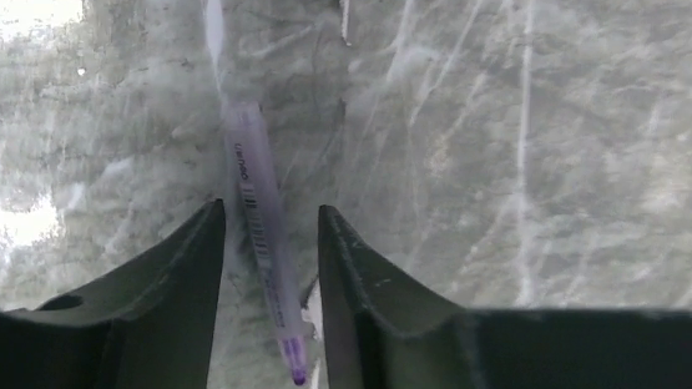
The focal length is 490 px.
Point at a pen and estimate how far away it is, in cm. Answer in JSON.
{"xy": [245, 125], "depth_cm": 14.5}
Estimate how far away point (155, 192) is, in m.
0.15
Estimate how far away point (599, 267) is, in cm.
21.1
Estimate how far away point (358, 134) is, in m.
0.16
